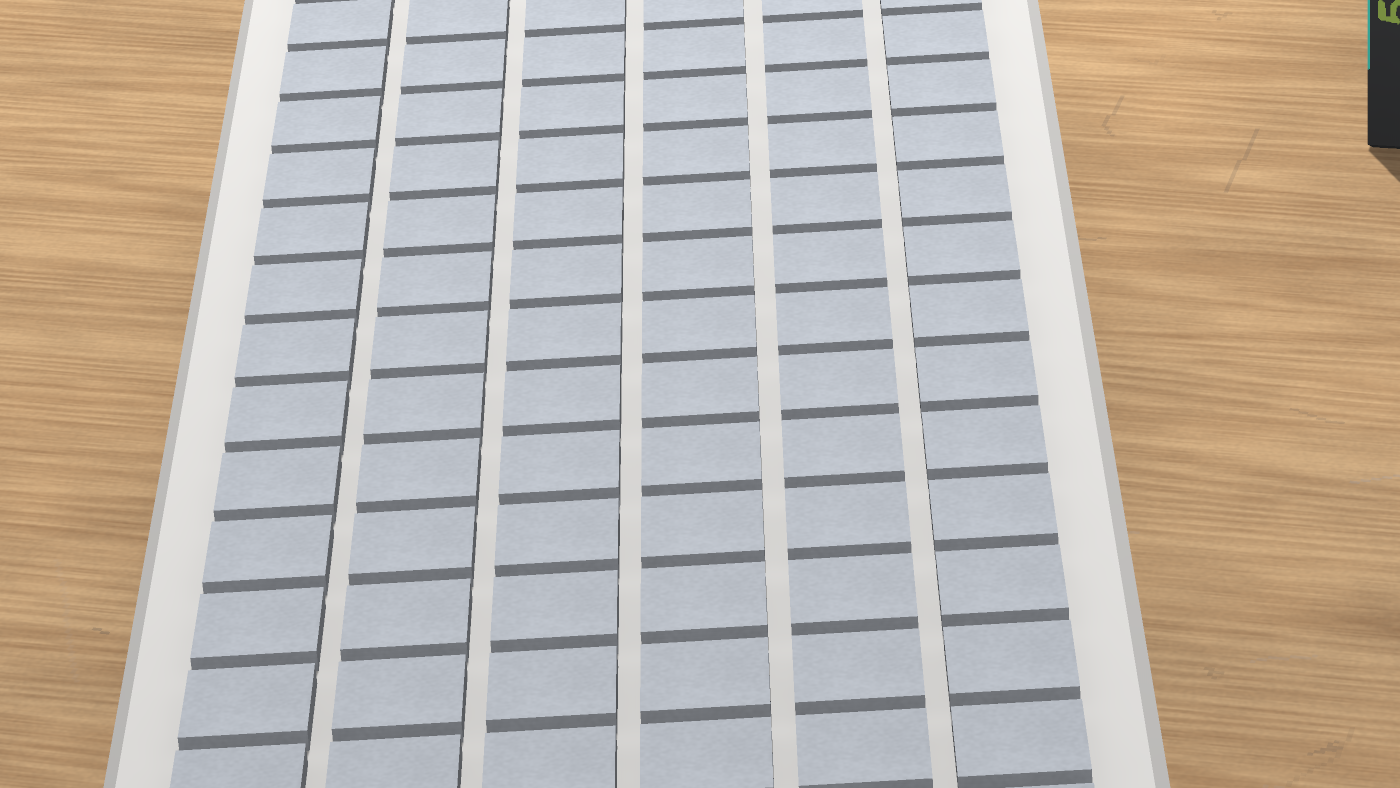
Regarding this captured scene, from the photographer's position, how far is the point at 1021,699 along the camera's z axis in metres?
0.617

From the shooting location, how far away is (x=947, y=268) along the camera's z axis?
71.8cm

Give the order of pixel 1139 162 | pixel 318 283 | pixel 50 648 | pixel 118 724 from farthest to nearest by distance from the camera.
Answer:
pixel 1139 162, pixel 318 283, pixel 50 648, pixel 118 724

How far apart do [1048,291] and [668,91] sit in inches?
3.47

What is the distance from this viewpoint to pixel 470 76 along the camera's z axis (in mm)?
788

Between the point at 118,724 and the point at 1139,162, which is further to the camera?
the point at 1139,162

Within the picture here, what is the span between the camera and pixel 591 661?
628 millimetres

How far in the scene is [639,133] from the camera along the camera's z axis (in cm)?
77.2

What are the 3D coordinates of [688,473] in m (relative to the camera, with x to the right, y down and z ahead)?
(-0.002, 0.011, 0.670)

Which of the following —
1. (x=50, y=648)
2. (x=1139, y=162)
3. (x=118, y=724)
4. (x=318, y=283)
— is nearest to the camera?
(x=118, y=724)

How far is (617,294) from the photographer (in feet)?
2.356

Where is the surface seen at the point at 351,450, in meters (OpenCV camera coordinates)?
(-0.048, 0.008, 0.688)

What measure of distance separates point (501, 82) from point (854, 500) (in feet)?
0.489

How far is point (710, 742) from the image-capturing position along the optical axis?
2.001 ft

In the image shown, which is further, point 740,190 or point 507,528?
point 740,190

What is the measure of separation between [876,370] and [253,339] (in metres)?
0.090

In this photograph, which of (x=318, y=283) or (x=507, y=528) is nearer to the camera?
(x=507, y=528)

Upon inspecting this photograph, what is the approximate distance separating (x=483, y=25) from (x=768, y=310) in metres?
0.109

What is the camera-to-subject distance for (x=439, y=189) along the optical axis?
752mm

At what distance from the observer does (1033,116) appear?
2.522 feet

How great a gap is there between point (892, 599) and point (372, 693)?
67 millimetres

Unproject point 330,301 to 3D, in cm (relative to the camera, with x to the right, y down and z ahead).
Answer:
(-5.3, -1.3, 72.1)
